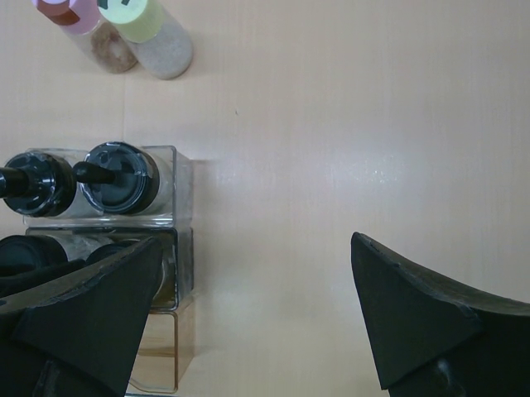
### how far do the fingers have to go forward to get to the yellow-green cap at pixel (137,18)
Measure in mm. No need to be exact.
220 millimetres

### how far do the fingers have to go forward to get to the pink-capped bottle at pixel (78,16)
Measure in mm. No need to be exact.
237 millimetres

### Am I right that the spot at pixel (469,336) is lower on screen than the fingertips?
yep

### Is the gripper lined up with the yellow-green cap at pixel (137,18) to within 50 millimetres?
nope

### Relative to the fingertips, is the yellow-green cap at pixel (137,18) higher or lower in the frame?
higher

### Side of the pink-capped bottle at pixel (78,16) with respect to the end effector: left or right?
left

